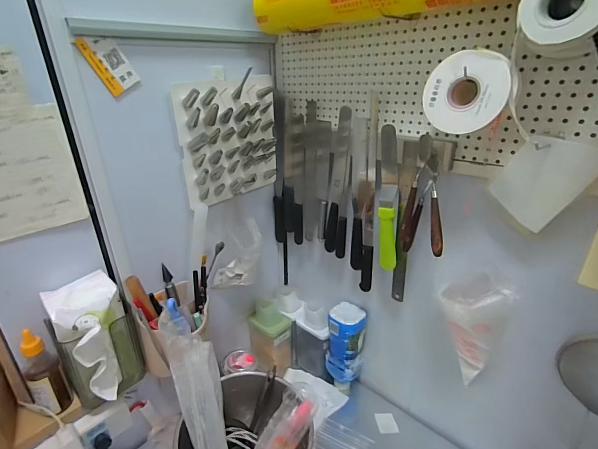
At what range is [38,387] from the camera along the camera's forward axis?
569 mm

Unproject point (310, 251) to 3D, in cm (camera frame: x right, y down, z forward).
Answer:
(2.6, 7.1, 90.0)

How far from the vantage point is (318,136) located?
0.71 meters

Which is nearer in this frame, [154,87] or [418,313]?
[154,87]

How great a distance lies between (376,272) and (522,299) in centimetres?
26.7

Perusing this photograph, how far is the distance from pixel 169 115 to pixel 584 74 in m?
0.61

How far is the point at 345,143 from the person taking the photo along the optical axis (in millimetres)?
680

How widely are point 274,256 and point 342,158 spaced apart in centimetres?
37.3

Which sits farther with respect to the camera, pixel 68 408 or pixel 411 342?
pixel 411 342

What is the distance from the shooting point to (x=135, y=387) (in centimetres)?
70.0

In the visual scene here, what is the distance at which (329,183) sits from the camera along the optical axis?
734mm

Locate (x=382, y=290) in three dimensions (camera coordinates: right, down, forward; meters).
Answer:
(0.183, 0.147, 0.771)

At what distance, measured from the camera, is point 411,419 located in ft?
2.75

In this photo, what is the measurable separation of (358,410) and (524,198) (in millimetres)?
670

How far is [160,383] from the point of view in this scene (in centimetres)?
74.3

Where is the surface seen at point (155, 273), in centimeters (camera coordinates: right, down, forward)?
(-28.8, 9.8, 64.8)

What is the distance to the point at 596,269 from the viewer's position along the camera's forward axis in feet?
1.41

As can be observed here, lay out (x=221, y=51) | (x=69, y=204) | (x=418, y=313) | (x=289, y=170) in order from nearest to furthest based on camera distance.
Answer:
1. (x=69, y=204)
2. (x=221, y=51)
3. (x=418, y=313)
4. (x=289, y=170)

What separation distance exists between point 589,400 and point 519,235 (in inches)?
10.09

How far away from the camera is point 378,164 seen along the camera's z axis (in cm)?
64.2

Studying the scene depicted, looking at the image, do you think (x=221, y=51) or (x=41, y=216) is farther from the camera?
(x=221, y=51)

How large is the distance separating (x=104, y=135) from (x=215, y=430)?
532 millimetres

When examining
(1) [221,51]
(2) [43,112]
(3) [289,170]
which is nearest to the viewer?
(2) [43,112]
